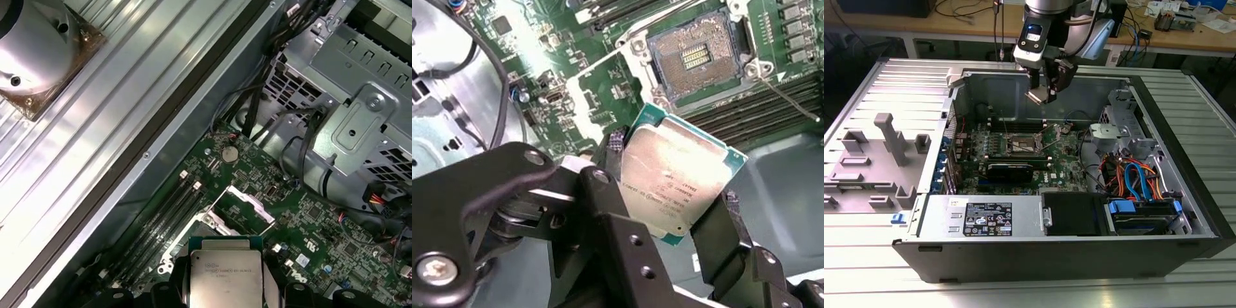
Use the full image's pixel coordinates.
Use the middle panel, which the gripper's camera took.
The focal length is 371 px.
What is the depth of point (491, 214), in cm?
9.1
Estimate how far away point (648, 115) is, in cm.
14.2
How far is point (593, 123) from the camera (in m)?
0.303
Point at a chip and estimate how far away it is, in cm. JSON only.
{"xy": [680, 176], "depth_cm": 14.7}
